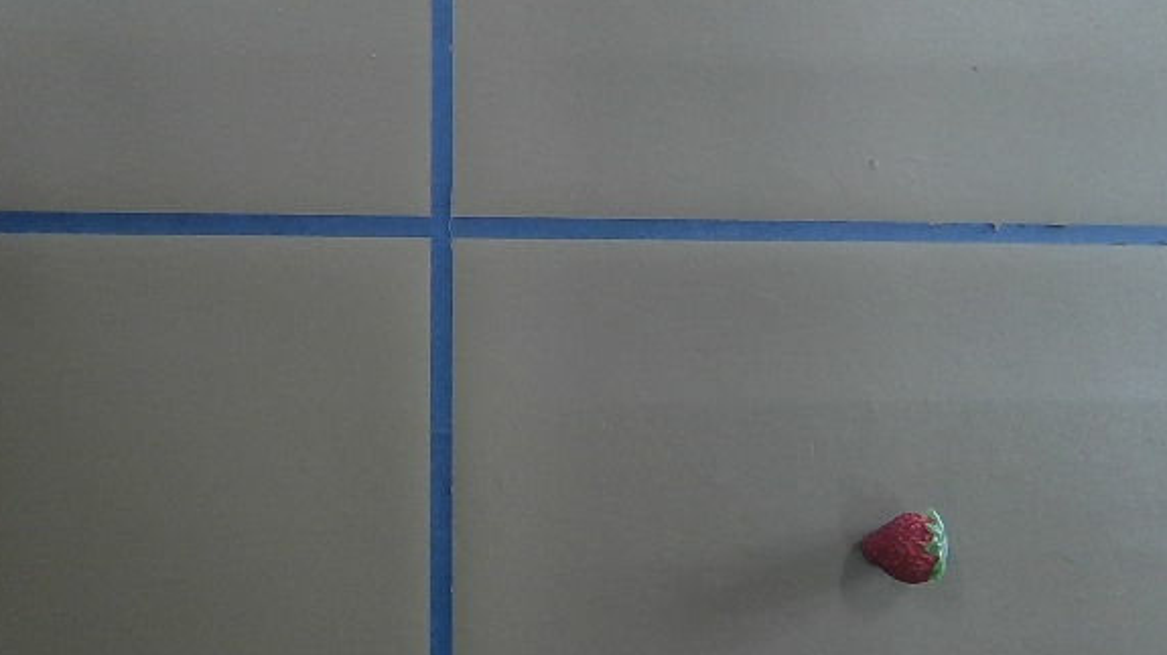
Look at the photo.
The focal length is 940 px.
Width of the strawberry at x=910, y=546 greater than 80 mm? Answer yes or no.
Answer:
no
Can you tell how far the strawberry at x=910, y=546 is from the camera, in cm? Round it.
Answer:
42 cm
